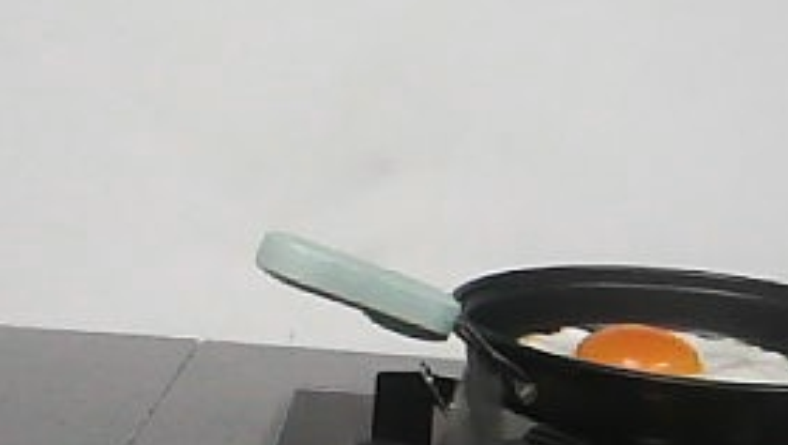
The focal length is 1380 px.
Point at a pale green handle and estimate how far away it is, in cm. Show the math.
Pixel: (356, 280)
Opposite edges: (260, 248), (454, 325)
Apparent size = √((454 - 260)² + (325 - 248)²) = 209 px
True size ≈ 6.2 cm
Depth = focal length × true size / apparent size = 1380 × 6.2 / 209 = 40.9 cm
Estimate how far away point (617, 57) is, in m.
0.731
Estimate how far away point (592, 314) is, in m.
0.537
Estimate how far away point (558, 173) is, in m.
0.743
